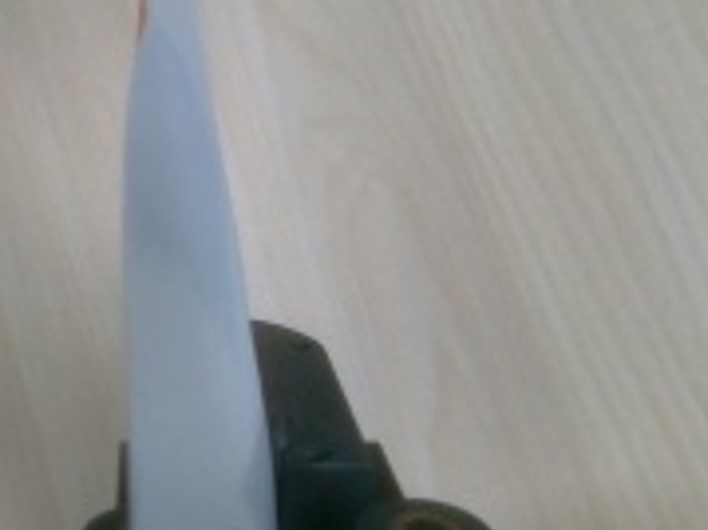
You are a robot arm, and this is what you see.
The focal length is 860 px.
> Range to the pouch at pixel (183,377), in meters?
Approximately 0.074 m.
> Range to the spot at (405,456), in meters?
Approximately 0.317 m.
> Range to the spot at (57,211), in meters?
Approximately 0.312 m.
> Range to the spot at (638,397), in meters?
Approximately 0.347 m.
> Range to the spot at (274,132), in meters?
Approximately 0.344 m.
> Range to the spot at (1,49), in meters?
Approximately 0.326 m.
